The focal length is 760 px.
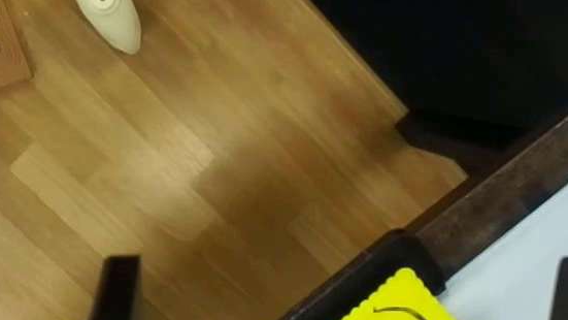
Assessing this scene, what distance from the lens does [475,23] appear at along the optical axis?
134.6 centimetres

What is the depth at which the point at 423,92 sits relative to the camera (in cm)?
134.2

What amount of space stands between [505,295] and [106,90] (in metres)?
0.295

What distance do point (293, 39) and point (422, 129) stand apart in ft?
0.350

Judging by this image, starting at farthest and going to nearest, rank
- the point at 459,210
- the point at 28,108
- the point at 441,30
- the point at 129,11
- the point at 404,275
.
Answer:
the point at 441,30 → the point at 28,108 → the point at 129,11 → the point at 459,210 → the point at 404,275

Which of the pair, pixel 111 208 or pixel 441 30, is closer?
pixel 111 208

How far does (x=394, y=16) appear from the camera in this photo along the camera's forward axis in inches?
50.69

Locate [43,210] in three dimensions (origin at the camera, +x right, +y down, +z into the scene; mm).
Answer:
(-169, 35, 517)

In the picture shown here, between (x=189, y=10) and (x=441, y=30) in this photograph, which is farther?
(x=441, y=30)

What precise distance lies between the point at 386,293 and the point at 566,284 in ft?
0.586

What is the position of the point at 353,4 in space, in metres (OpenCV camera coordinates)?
(0.109, -0.251, 1.259)

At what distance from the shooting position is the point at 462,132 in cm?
45.5

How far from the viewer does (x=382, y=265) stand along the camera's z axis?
34.5 centimetres

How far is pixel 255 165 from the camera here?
53.9cm

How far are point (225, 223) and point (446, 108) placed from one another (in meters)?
0.882

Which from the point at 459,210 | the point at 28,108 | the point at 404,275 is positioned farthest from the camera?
the point at 28,108

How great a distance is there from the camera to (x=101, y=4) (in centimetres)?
41.3

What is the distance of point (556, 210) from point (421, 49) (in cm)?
100.1

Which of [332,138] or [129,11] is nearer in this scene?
[129,11]

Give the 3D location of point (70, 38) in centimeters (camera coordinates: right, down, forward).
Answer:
(-14.3, -8.1, 50.1)

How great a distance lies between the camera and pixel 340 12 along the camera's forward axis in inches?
49.55

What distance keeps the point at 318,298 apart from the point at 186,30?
24.0 cm

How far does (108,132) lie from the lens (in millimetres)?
516
